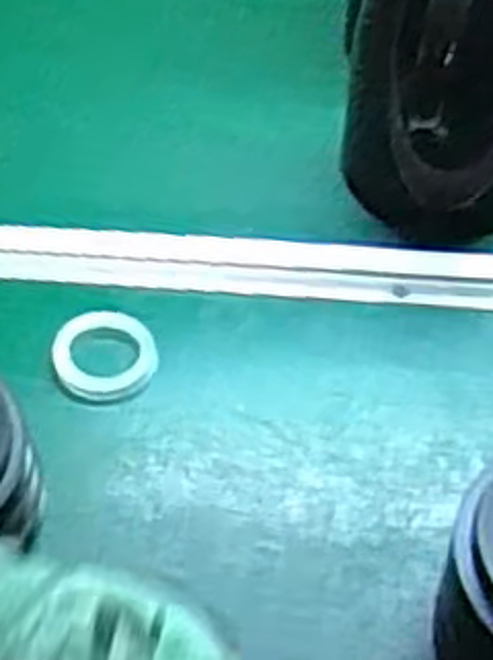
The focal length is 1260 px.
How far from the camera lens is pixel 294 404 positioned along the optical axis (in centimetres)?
68.8

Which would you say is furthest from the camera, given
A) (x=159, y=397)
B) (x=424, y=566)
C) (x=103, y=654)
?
(x=159, y=397)

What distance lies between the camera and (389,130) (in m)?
0.799

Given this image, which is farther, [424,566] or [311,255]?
[311,255]

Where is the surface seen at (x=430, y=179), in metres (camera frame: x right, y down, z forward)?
(0.115, -0.095, 0.797)

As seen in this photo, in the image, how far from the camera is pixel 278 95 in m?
0.862

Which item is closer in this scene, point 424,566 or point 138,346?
point 424,566

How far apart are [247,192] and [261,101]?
0.252ft

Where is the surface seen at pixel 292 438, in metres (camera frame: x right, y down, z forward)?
(0.024, 0.057, 0.673)

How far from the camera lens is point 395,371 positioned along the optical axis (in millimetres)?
704

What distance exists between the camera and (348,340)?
0.719 m

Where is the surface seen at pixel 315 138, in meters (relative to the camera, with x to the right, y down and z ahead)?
(0.045, -0.126, 0.826)

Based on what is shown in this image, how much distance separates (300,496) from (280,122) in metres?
0.296

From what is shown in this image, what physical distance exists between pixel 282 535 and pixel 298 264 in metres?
0.178

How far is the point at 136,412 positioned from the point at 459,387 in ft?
0.572

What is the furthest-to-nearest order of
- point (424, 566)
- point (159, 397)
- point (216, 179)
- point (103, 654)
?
point (216, 179), point (159, 397), point (424, 566), point (103, 654)

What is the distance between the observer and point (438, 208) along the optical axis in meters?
0.797

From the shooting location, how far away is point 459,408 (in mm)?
685

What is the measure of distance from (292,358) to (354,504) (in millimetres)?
99

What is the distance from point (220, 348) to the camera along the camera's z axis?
71.6 centimetres

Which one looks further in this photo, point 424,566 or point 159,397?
point 159,397

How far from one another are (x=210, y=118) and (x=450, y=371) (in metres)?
0.273

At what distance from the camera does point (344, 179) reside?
2.682ft
